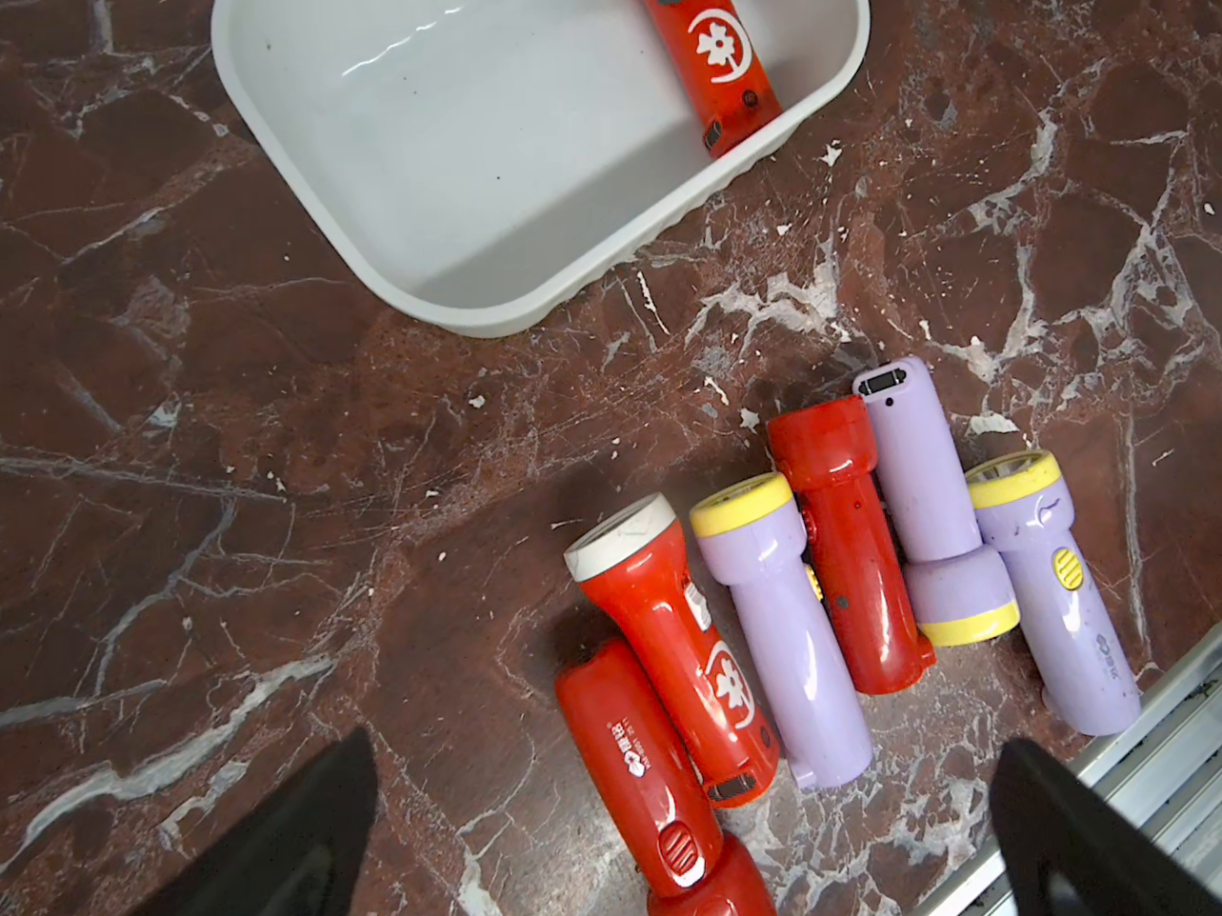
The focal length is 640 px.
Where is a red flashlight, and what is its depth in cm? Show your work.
Position in the image: (821, 442)
Endpoints: (812, 407), (892, 692)
Size in pixels = √((892 - 812)² + (692 - 407)²) = 296 px
Real size ≈ 11.9 cm
Distance from the camera = focal length · real size / size in pixels = 640 · 11.9 / 296 = 25.7 cm
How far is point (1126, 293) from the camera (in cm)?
36.6
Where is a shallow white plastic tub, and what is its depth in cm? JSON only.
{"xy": [459, 96], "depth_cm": 30.3}
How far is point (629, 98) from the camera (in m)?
0.320
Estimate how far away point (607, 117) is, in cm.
31.7
